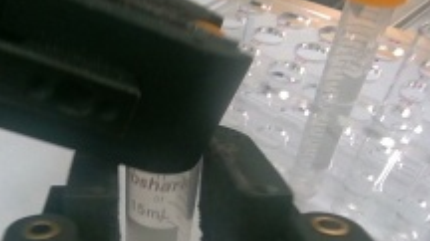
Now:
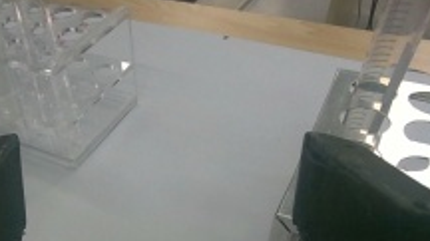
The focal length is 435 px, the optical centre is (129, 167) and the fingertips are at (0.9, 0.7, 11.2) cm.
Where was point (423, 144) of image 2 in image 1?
out of view
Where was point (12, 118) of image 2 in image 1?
[308, 193]
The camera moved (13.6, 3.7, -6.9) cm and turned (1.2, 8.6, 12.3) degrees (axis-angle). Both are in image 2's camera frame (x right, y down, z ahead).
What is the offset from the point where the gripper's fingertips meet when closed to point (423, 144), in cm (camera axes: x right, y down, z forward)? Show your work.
Same point in image 1: out of view, so can't triangulate
Depth ≈ 16.1 cm
Right of the camera = (x - centre x) * depth / focal length = (423 - 129) * 16.1 / 435 = 10.9 cm
Down from the camera = (y - centre y) * depth / focal length = (144 - 167) * 16.1 / 435 = -0.9 cm
From the fingertips = (right, down, depth) - fingertips = (10.9, -0.9, 16.1) - (0.9, 0.7, 11.2) = (10.0, -1.6, 4.9) cm
Between the fingers? no
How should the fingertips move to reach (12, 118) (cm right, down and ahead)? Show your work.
Same point in image 1: (308, 193)
Lens distortion: small
With the camera's turn undone = (308, 193) rotated by (-1.2, -8.6, -12.3) degrees = (238, 170)
Parallax in x = 238 - 12 = 226 px
Pixels from centre = 238 - 129 = 109 px
Depth = (focal length * move right - pixels from centre * move ahead) / parallax = (435 * 13.6 - 109 * (-6.9)) / 226 = (5916 - (-752.1)) / 226 = 6668.1 / 226 = 29.5 cm
Right of the camera = (x - centre x) * depth / focal length = (12 - 129) * 29.5 / 435 = -7.9 cm
Down from the camera = (y - centre y) * depth / focal length = (118 - 167) * 29.5 / 435 = -3.3 cm
From the fingertips = (right, down, depth) - fingertips = (-7.9, -3.3, 29.5) - (0.9, 0.7, 11.2) = (-8.8, -4.0, 18.3) cm
Between the fingers? no
